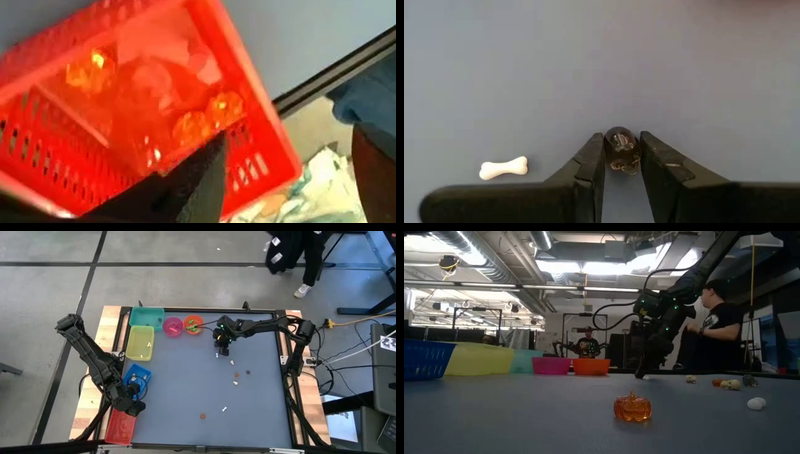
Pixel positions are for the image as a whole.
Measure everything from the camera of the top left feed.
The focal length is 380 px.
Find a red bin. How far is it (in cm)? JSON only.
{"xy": [113, 115], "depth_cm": 22.3}
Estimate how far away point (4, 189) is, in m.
0.235
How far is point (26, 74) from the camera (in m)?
0.130
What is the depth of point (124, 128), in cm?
23.1
